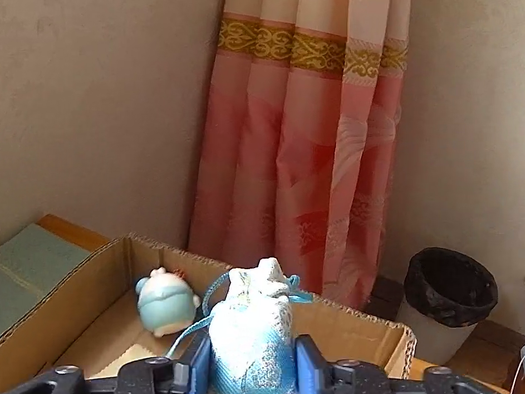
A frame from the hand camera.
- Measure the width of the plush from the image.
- 4.8 cm.
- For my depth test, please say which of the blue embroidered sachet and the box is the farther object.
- The box.
